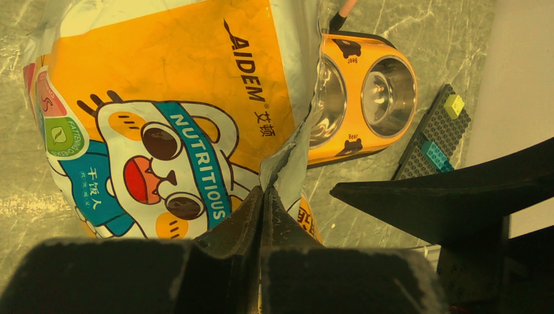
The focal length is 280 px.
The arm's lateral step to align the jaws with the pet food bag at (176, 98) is 0.046m left.
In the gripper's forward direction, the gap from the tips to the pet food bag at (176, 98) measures 0.037m.
